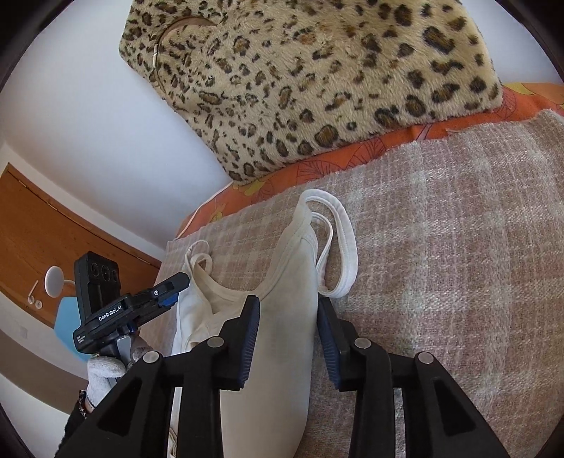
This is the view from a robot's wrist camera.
How far does the camera sit from the spot at pixel (x=297, y=389)? (in millimeters) Format: JSON

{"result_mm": 102}

Distance from camera to the spot at pixel (x=154, y=102) minus distance to the spot at pixel (x=387, y=316): what is it? (in millimeters) Format: JSON

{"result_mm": 192}

Farther one, the spot at pixel (x=191, y=361) or the spot at pixel (x=285, y=181)? Format: JSON

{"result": "spot at pixel (x=285, y=181)"}

What is the depth value of the spot at pixel (x=124, y=153)? (in millimeters) Format: JSON

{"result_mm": 453}

What's the depth of the spot at pixel (x=152, y=153) in this frame? (in millimeters) Format: JSON

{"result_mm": 439}

Quick check: how far is the spot at pixel (x=297, y=389) from the spot at pixel (x=191, y=361)? (in millimeters) Format: JSON

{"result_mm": 67}

how far is the spot at pixel (x=387, y=316) from the spot at pixel (x=285, y=181) in real life
(in millimeters) Format: JSON

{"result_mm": 178}

